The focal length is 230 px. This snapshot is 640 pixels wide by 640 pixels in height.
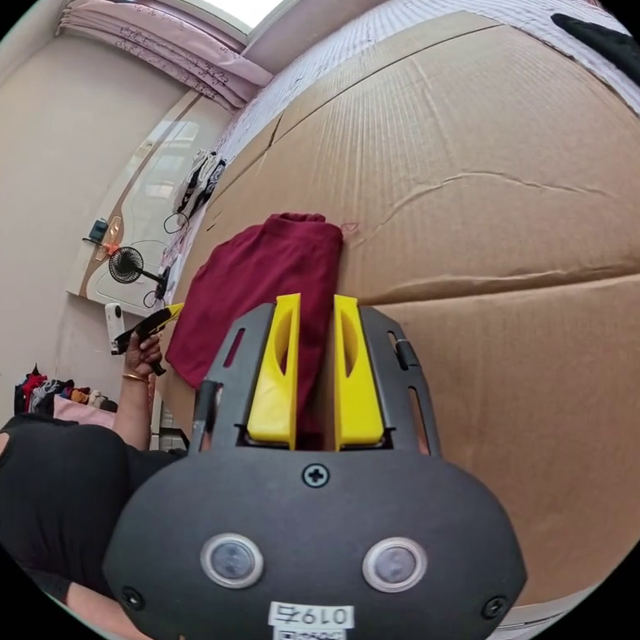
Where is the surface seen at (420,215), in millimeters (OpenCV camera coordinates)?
(130, -132, 256)

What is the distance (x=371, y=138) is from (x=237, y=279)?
43.3cm

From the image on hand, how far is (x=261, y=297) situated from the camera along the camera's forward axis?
41.1cm

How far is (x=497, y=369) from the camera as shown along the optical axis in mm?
170

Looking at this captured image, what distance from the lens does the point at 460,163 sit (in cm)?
22.4

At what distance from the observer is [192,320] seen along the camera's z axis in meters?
0.668

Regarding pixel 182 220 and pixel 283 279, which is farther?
pixel 182 220

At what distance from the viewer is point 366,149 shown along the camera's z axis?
0.354 m

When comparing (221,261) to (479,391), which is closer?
(479,391)

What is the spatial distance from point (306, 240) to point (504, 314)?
0.293 meters

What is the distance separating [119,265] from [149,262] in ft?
1.533

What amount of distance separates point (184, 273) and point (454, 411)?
4.423 ft

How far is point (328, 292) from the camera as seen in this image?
1.033ft

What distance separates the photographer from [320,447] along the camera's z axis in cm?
27.0

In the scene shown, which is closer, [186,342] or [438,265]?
[438,265]

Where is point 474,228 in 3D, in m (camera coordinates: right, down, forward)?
(0.173, -0.098, 0.205)

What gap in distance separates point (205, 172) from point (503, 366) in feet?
6.658

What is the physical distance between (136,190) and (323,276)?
275.0 cm

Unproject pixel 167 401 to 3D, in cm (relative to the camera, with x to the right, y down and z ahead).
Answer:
(-63.7, 35.4, 79.2)

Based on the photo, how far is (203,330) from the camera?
0.597 meters

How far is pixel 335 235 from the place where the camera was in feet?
1.053

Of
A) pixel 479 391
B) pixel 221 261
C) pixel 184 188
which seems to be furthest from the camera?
pixel 184 188

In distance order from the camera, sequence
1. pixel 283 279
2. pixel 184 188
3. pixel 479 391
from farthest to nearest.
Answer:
pixel 184 188
pixel 283 279
pixel 479 391
